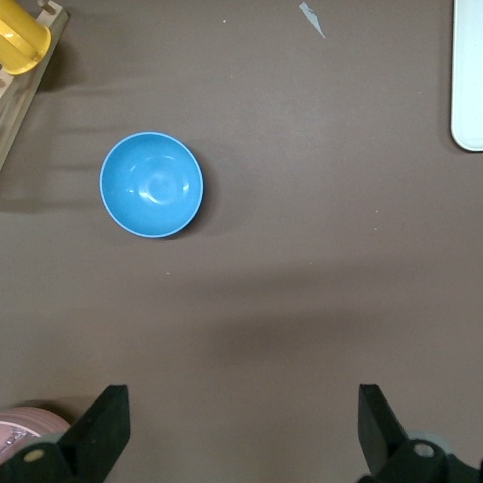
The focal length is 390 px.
Quick sanity check: is the blue bowl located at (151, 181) closer than 0.7 m to the end effector tips? Write 1 for yes and 0 for no. Answer: 1
